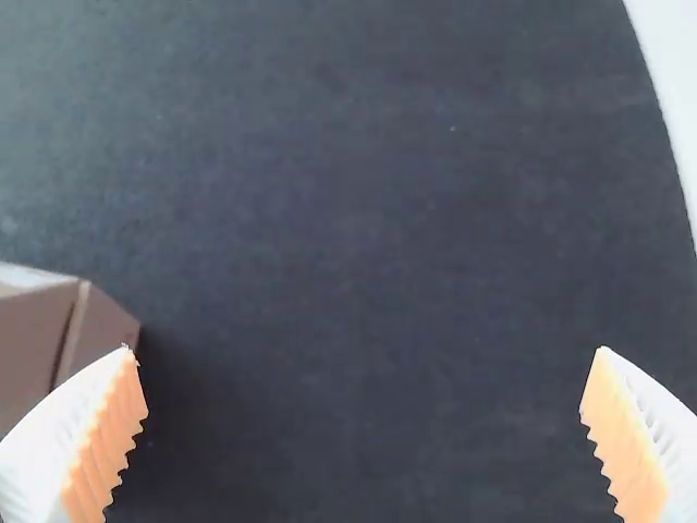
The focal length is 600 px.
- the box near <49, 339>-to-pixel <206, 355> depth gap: 10.2 centimetres
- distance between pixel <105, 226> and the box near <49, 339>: 14.9 centimetres
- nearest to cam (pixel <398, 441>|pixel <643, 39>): Pixel <398, 441>
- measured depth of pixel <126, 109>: 41.8 centimetres
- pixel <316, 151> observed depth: 40.4 centimetres
